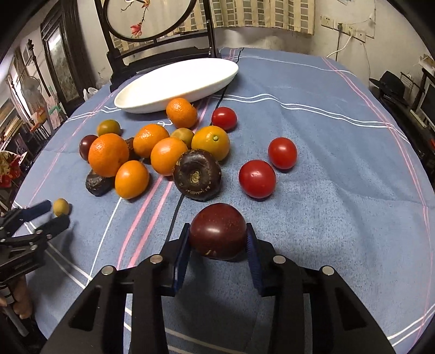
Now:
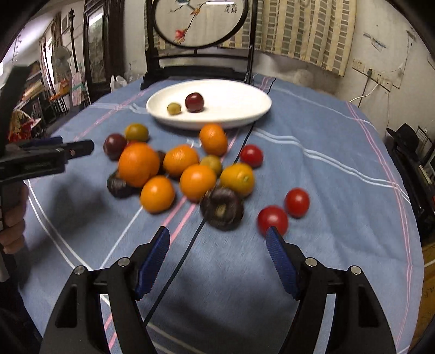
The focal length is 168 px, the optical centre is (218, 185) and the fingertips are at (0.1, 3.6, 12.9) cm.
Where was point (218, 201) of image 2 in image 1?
[190, 167]
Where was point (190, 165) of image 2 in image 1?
[159, 141]
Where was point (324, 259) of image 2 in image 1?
[327, 210]
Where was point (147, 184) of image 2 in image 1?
[119, 171]
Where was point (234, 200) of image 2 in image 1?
[206, 162]
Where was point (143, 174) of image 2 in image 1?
[112, 161]
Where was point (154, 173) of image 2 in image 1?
[124, 158]
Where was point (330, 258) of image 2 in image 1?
[335, 209]
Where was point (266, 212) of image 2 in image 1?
[247, 169]
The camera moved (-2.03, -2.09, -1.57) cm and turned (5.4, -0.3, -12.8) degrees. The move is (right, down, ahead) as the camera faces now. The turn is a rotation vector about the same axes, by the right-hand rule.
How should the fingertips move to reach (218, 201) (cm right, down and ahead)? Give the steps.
Same point in image 1: (190, 167)
Lens distortion: small
Without the rotation = (190, 167) rotated by (-5.4, 0.3, 12.8) degrees = (194, 177)
Shift in x = 194 − 218 = -24 px
Pixels from centre = 194 − 218 = -24 px
Depth = (focal length × move right − pixels from centre × move ahead) ÷ shift = (168 × (-2.03) − (-24) × (-1.57)) ÷ (-24) = (-341.04 − 37.68) ÷ (-24) = -378.72 ÷ (-24) = 15.8 cm
Right of the camera = (x − centre x) × depth ÷ focal length = (218 − 218) × 15.8 ÷ 168 = 0.0 cm
Down from the camera = (y − centre y) × depth ÷ focal length = (201 − 185) × 15.8 ÷ 168 = 1.5 cm
Offset = (right, down, depth) − fingertips = (0.0, 1.5, 15.8) − (0.1, 3.6, 12.9) = (-0.1, -2.1, 2.9) cm
Between the fingers? no
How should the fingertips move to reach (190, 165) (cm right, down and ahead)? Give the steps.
Same point in image 1: (159, 141)
Lens distortion: too large to triangulate
Depth by eye ≈ 18.4 cm
Right of the camera = (x − centre x) × depth ÷ focal length = (190 − 218) × 18.4 ÷ 168 = -3.1 cm
Down from the camera = (y − centre y) × depth ÷ focal length = (165 − 185) × 18.4 ÷ 168 = -2.2 cm
Offset = (right, down, depth) − fingertips = (-3.1, -2.2, 18.4) − (0.1, 3.6, 12.9) = (-3.2, -5.8, 5.5) cm
Between the fingers? no
